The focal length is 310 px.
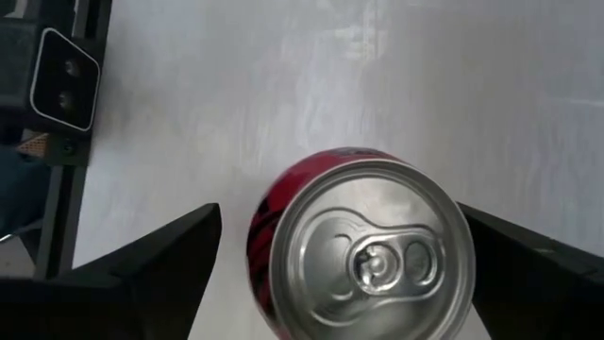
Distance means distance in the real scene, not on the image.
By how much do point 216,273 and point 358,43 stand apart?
17.9 cm

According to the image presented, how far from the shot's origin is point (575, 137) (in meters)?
0.233

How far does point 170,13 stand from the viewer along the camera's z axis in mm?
198

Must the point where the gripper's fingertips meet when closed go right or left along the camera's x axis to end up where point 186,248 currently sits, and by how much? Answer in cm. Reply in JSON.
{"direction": "left", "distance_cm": 4.1}

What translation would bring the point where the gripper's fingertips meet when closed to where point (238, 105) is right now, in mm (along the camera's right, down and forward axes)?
(-52, -61, 89)

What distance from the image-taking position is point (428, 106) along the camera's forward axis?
0.218 m

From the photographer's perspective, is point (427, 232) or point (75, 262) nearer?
point (427, 232)

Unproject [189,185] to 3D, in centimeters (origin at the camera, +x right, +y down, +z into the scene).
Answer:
(-7.0, 0.9, 18.8)

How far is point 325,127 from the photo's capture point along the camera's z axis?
0.205 metres

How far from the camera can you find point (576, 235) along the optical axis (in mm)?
223

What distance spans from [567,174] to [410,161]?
5.01 inches

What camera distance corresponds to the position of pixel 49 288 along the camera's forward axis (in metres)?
0.041

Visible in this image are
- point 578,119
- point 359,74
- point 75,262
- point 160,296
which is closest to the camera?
point 160,296

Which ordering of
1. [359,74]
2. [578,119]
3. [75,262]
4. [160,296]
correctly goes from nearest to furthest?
[160,296] → [75,262] → [359,74] → [578,119]

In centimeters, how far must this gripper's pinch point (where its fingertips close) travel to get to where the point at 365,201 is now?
3.6

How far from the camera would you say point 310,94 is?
20.6cm

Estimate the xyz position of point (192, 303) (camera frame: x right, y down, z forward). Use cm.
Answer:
(-3.1, 3.7, 8.5)

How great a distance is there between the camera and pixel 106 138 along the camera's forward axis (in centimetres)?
18.3

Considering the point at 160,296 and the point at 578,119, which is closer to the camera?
the point at 160,296

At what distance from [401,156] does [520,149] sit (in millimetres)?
94

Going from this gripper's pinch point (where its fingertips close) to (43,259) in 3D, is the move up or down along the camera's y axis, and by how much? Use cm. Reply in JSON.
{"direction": "down", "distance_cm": 3.2}

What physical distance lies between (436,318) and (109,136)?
7.62 inches

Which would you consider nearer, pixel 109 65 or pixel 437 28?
pixel 109 65

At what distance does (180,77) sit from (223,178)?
70 millimetres

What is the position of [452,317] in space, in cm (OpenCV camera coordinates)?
(3.6, 3.6, 7.4)

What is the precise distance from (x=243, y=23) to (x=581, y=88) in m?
0.265

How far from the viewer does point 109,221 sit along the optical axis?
0.179 m
